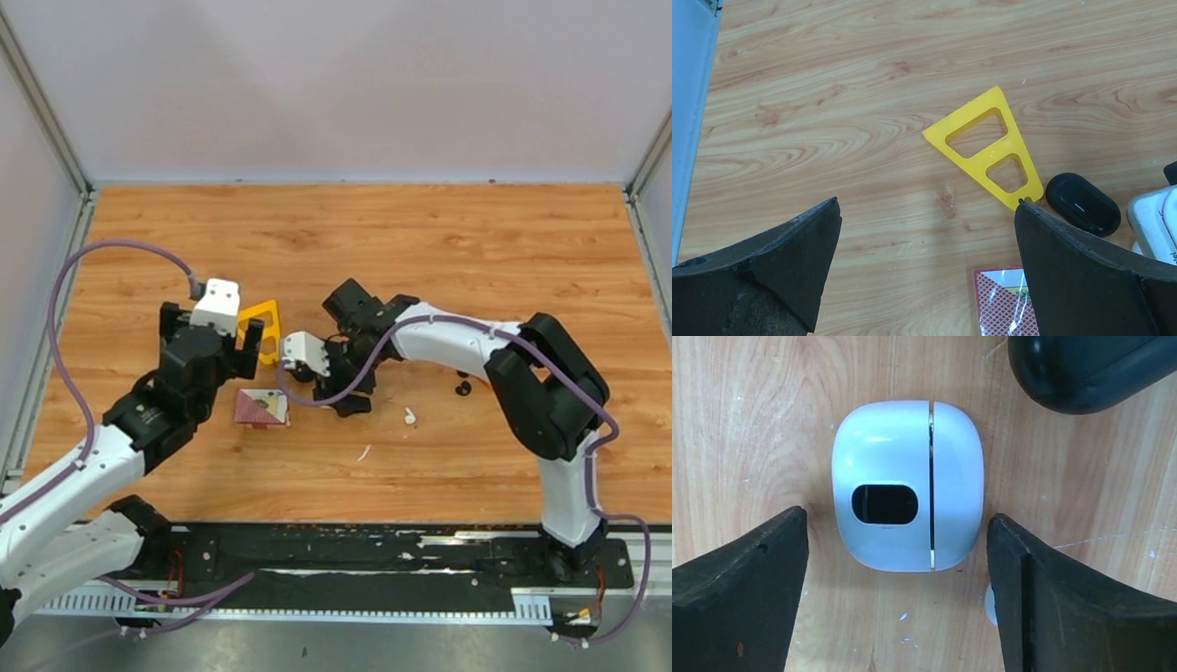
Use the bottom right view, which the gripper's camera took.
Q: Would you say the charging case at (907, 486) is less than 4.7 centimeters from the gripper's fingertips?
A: yes
